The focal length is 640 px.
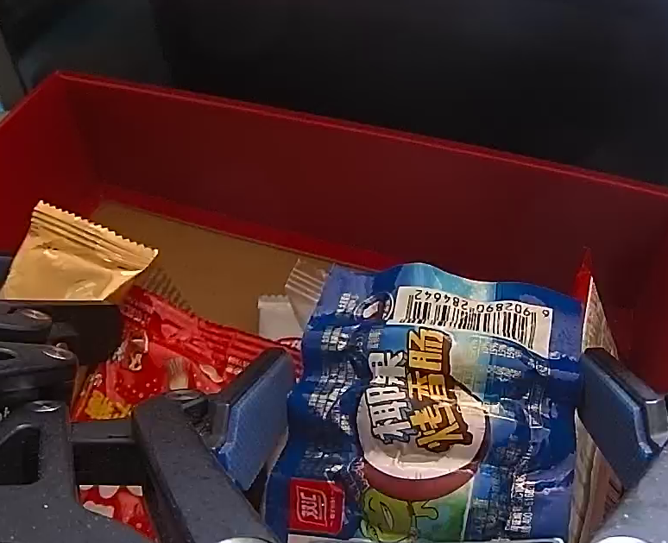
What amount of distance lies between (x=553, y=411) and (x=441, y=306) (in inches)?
1.27

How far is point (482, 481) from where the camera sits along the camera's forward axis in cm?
12.3

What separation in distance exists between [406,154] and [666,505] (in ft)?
0.582

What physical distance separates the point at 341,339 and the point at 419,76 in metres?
0.141

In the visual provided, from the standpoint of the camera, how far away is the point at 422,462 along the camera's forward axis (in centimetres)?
12.9

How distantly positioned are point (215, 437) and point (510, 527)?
2.48 inches

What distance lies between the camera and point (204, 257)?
28.4 centimetres

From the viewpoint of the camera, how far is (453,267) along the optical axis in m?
0.255

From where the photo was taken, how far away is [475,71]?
225 millimetres

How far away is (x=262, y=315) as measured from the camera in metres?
0.242

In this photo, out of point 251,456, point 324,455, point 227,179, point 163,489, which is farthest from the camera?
point 227,179

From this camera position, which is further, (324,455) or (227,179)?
(227,179)

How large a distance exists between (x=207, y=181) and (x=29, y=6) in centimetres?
15.0

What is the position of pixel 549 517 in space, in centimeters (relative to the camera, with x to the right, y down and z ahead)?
(4.2, 5.1, 12.0)

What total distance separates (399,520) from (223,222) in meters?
0.187

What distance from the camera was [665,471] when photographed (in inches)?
2.71

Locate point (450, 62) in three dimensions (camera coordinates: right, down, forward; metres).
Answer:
(0.042, -0.077, 0.227)

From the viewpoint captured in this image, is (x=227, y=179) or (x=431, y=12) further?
(x=227, y=179)

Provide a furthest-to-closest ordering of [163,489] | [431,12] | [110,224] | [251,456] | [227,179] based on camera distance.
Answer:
[110,224], [227,179], [431,12], [251,456], [163,489]

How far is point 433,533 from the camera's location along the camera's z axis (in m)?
0.127

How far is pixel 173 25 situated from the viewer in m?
0.266

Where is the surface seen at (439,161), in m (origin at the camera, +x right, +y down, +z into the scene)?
(0.037, -0.039, 0.222)
